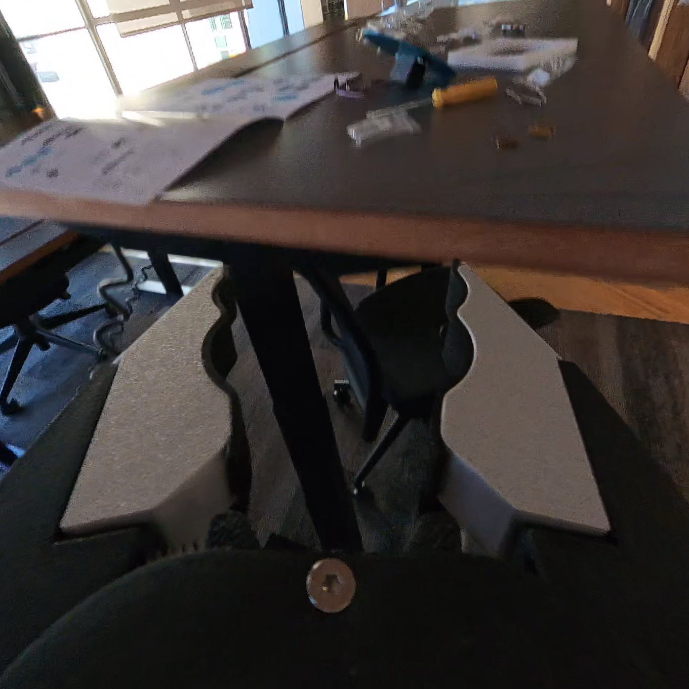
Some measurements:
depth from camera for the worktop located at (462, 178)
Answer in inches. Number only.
10.4

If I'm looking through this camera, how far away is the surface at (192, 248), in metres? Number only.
0.364

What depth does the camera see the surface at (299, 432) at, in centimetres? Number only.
64.6

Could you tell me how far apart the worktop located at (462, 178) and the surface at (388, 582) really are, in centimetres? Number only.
26.6

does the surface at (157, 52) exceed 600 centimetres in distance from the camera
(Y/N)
N

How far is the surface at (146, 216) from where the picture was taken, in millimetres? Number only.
321

